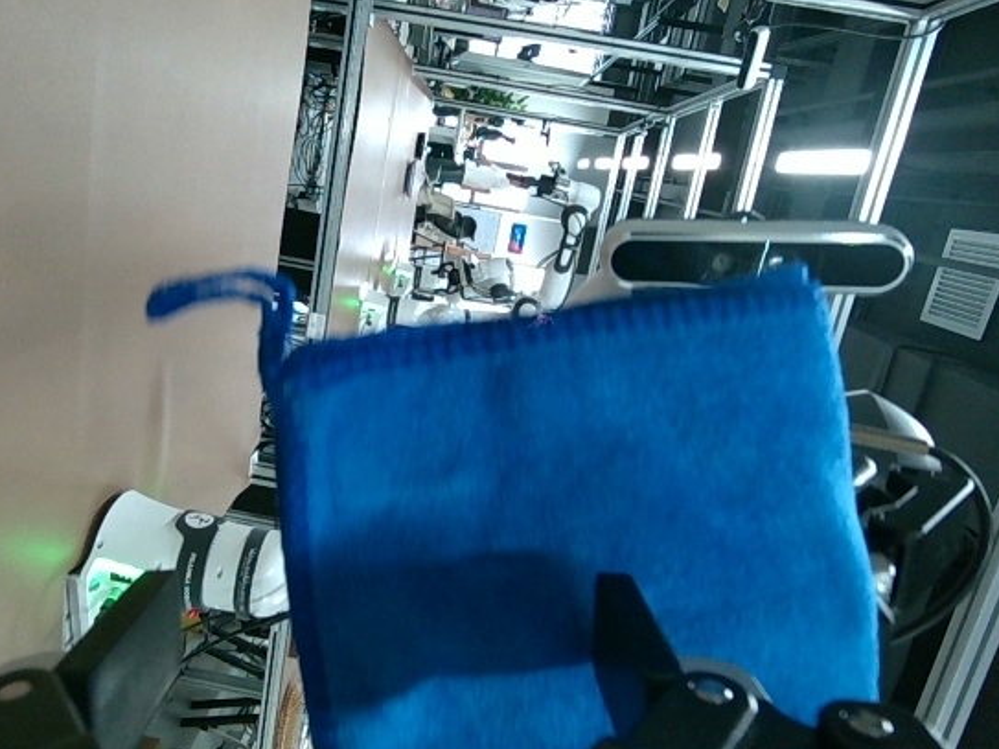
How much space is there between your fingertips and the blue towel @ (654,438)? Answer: 2.9 in in a straight line.
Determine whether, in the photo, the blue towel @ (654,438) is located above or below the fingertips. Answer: The blue towel @ (654,438) appears above the fingertips in the photo.
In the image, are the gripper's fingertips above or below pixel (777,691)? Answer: In the image, the gripper's fingertips are above pixel (777,691).
